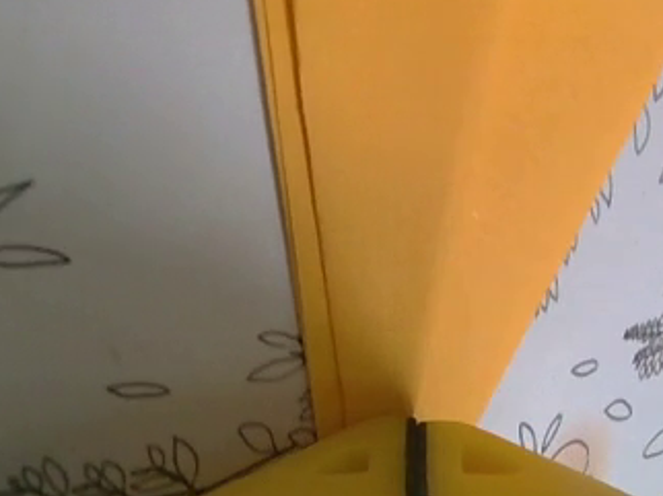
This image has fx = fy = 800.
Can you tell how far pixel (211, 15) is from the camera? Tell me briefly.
Roughly 7.4 centimeters.
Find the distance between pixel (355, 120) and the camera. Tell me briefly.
I'd estimate 8.4 centimeters.
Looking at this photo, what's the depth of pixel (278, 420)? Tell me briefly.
The camera is 8.9 centimeters from pixel (278, 420).
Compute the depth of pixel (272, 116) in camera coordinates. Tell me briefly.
It's roughly 7.9 centimeters from the lens.
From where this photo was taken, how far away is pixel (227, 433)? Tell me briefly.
It's 8.6 centimeters away.
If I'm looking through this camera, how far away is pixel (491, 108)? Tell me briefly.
It's 9.3 centimeters away.
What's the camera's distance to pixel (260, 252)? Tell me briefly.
Roughly 8.2 centimeters.
